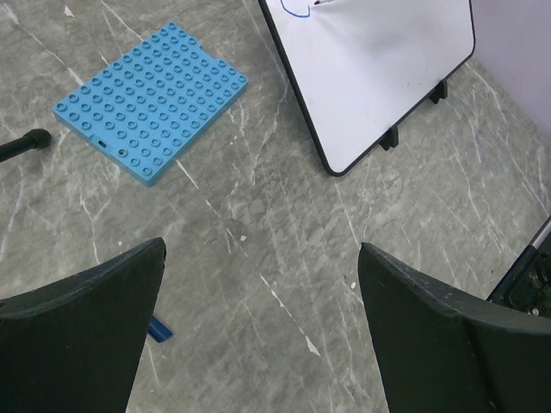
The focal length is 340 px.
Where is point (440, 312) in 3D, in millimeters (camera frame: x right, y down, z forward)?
(39, 24, 78)

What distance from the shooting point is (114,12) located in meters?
0.433

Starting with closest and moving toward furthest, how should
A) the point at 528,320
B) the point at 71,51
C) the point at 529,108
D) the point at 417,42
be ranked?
the point at 528,320
the point at 71,51
the point at 417,42
the point at 529,108

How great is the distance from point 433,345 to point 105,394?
0.305ft

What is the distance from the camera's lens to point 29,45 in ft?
1.264

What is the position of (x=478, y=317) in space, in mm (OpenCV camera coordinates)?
(44, 24, 72)

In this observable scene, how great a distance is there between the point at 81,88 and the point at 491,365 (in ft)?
1.385

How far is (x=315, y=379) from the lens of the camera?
0.351m

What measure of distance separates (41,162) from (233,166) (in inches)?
7.96

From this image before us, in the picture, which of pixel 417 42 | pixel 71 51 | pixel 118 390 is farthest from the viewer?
pixel 417 42

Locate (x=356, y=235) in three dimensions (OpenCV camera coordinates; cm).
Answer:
(10.4, 3.4, 42.5)

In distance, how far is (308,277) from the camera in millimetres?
387

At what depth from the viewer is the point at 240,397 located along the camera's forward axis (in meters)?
0.325

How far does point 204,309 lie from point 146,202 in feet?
0.425

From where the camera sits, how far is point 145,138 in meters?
0.367

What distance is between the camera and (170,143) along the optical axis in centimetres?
37.4

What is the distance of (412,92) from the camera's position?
0.484 m

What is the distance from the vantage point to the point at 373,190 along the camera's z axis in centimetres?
45.6

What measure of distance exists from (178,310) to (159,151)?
16.9cm

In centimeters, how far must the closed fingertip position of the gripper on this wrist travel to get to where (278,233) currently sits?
24.6

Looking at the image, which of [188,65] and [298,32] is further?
[188,65]

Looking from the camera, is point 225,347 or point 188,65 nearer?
point 225,347

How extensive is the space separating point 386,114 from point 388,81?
0.144 feet

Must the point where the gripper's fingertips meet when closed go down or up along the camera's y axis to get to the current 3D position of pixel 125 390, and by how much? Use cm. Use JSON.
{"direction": "down", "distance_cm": 4.3}

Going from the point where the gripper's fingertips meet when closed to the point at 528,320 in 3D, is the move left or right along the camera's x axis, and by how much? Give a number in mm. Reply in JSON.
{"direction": "right", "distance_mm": 62}

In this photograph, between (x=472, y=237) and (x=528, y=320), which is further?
(x=472, y=237)

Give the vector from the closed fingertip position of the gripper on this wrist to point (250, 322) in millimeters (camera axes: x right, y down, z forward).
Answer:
(-19, 101, 203)
